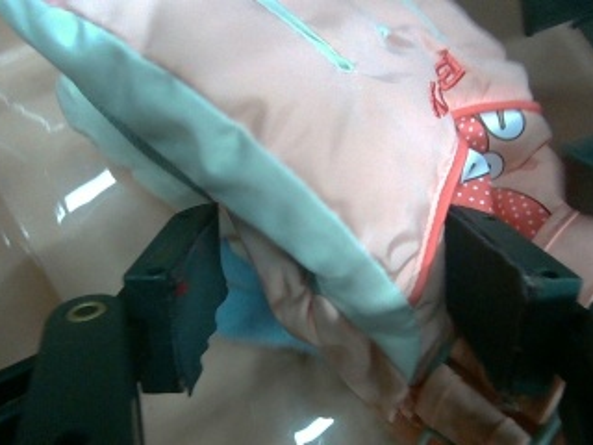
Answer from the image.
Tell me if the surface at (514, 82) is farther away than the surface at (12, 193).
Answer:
no
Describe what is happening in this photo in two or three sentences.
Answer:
A gripper with dark jaws is closed around a bunched-up piece of pale pink cloth with mint-green trim and a red polka-dot design. A bit of blue material shows beneath it. The cloth is above a shiny, light brownish surface that reflects bright lights.
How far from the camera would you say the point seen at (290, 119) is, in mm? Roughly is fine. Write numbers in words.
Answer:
eighty-three millimetres
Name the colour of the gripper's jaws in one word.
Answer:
Black
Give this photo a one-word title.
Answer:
Grasp
